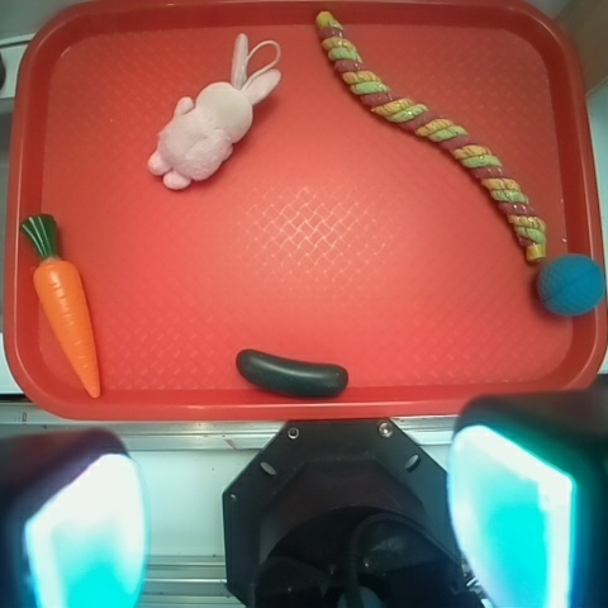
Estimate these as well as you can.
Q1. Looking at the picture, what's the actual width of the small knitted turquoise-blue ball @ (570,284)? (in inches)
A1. 1.6 in

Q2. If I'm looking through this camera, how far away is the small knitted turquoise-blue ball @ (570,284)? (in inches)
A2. 10.1 in

